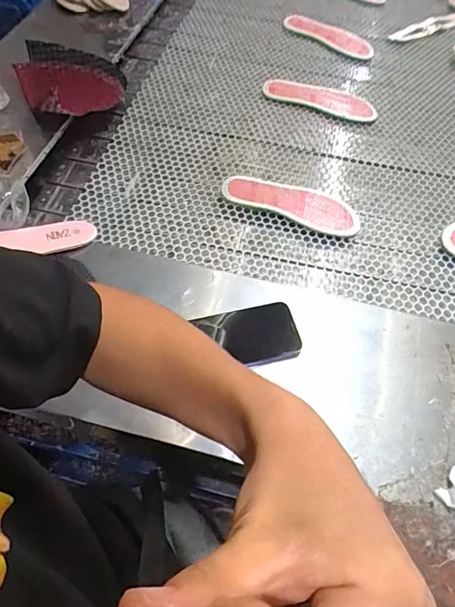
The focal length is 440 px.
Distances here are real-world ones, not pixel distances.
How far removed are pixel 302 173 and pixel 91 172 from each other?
0.383 m

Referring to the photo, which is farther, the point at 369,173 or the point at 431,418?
the point at 369,173

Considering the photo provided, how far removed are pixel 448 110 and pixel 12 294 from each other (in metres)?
0.931

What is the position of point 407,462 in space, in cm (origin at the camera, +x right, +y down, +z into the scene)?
(20.0, 17.7, 48.7)

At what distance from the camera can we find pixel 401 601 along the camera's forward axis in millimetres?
139

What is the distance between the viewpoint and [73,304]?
30.0cm

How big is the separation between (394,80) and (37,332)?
0.946 m

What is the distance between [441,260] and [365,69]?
1.687 feet

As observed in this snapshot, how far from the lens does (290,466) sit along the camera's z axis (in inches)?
7.30

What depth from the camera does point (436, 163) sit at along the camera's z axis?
2.672 feet

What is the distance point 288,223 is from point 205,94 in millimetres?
406

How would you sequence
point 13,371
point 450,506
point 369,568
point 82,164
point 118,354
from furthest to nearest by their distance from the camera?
1. point 82,164
2. point 450,506
3. point 118,354
4. point 13,371
5. point 369,568

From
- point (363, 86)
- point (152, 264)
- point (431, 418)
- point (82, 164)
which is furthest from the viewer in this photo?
point (363, 86)

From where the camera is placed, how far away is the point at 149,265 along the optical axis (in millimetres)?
612

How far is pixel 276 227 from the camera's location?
28.19 inches

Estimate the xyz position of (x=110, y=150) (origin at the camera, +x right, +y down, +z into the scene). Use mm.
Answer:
(-214, -280, 804)

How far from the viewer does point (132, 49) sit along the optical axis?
945 millimetres

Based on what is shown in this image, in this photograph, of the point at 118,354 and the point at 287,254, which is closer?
the point at 118,354

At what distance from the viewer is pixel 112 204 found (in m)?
0.749

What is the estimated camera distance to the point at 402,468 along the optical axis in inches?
19.02

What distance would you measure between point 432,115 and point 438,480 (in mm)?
725

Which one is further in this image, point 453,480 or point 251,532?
point 453,480

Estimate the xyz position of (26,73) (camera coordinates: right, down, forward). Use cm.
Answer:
(-36.1, -41.3, 78.7)
